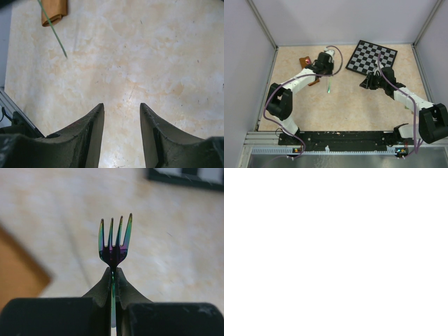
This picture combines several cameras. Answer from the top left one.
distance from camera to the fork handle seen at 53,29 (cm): 42.2
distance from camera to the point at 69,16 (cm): 37.6
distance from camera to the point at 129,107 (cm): 26.8
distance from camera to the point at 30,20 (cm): 51.0
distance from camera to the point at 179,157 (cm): 4.7
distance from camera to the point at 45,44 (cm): 45.2
